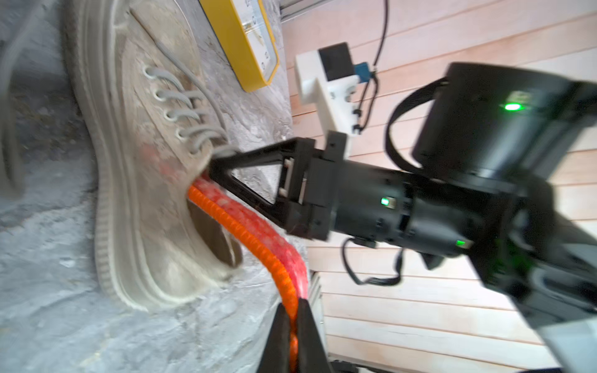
closer: the surface at (330, 81) or the surface at (200, 50) = surface at (330, 81)
straight-line distance the surface at (52, 52) to the surface at (330, 81) (m) = 0.188
viewer distance to the surface at (343, 294) (m) = 0.648
measured depth of the surface at (52, 52) (m) = 0.138
